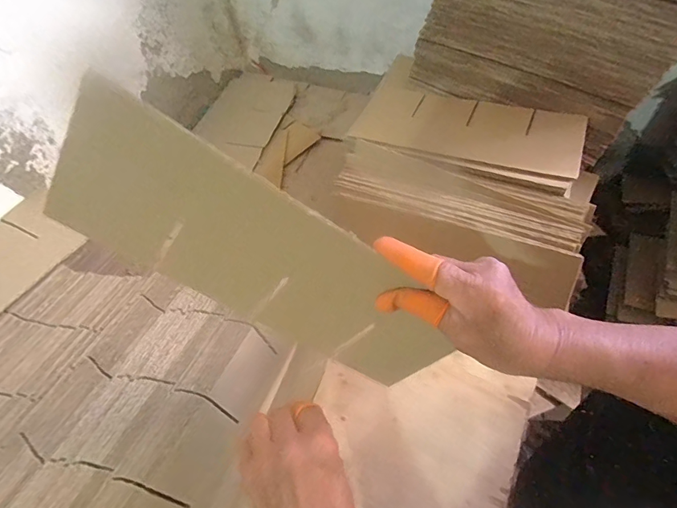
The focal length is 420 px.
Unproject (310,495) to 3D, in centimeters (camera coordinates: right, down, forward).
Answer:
(-1.7, 16.2, 29.0)

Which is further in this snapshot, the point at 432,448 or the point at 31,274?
the point at 31,274

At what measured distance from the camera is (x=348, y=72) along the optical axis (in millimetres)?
884

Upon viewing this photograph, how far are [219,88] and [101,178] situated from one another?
0.700 m

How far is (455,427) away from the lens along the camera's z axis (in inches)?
19.05

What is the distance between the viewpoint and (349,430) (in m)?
0.505

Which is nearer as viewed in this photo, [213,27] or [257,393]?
[257,393]

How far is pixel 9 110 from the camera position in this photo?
60.9 centimetres

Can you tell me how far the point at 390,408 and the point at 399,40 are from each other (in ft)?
2.166

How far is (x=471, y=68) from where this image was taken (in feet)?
2.023

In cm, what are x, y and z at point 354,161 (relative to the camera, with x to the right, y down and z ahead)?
(2.5, -13.0, 59.2)

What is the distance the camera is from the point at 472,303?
0.868 ft

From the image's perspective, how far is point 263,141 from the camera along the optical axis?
82.4 cm

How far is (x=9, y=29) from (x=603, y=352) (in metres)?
0.771

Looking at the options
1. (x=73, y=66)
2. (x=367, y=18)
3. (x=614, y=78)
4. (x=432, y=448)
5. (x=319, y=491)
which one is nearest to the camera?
(x=319, y=491)

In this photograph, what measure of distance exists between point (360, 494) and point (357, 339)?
205mm

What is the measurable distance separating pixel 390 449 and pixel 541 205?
0.341 metres

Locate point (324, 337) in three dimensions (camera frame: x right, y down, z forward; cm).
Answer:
(-1.1, 7.4, 38.0)

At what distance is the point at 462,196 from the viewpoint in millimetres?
533

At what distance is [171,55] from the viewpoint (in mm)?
797

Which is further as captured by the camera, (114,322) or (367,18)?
(367,18)

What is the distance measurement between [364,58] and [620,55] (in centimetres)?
47.5

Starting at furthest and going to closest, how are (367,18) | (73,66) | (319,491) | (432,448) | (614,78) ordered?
(367,18), (73,66), (614,78), (432,448), (319,491)
